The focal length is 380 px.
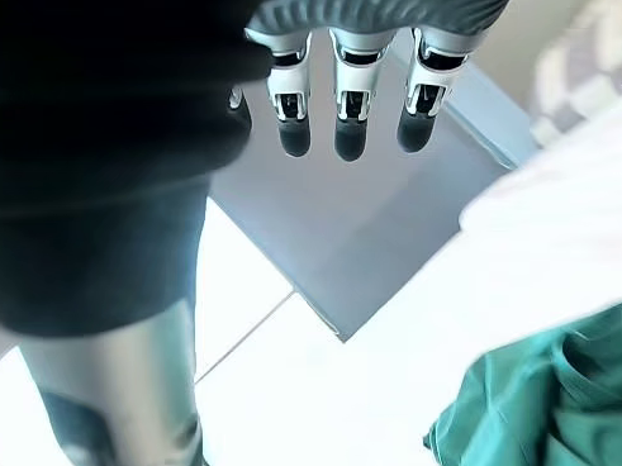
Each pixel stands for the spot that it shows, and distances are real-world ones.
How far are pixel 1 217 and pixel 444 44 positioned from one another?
0.360 feet

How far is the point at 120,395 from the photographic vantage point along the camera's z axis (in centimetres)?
7.0

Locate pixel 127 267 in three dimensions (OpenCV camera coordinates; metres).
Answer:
(-0.029, 0.006, 0.062)

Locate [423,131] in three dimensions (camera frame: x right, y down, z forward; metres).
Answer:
(0.051, -0.046, 0.171)

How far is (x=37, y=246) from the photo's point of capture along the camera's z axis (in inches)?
2.17

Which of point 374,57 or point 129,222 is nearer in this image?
point 129,222

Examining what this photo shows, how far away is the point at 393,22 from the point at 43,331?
0.299 ft

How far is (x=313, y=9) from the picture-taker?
7.7 centimetres

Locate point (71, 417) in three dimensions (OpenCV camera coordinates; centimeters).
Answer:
(-4.3, 3.3, 7.0)

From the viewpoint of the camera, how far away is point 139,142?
0.054m

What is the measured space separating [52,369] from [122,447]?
0.067ft

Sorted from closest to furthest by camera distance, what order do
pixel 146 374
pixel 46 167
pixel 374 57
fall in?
pixel 46 167 → pixel 146 374 → pixel 374 57

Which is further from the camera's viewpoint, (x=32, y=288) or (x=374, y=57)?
(x=374, y=57)

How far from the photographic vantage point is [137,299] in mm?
64

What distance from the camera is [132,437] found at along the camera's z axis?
0.074m

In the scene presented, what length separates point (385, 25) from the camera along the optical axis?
0.087 metres

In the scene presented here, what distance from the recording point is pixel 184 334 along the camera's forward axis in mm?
74

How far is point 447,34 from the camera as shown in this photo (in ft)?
0.325

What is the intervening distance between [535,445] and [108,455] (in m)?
0.279

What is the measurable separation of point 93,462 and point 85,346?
0.027 meters

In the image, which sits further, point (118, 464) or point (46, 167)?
point (118, 464)

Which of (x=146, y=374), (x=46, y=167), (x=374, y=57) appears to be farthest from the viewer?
(x=374, y=57)
